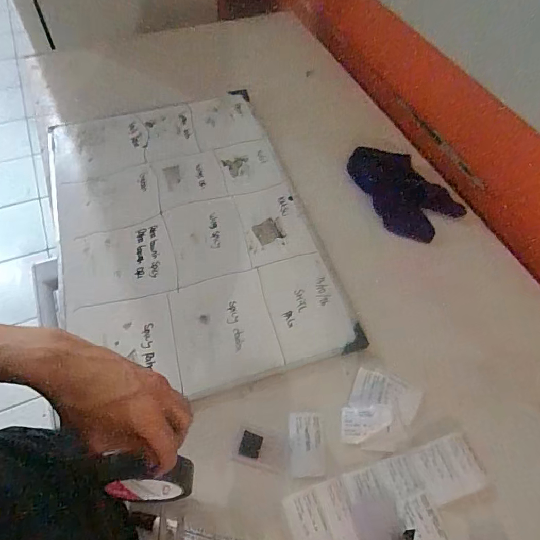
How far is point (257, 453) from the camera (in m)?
0.487
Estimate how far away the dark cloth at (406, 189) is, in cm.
72.4
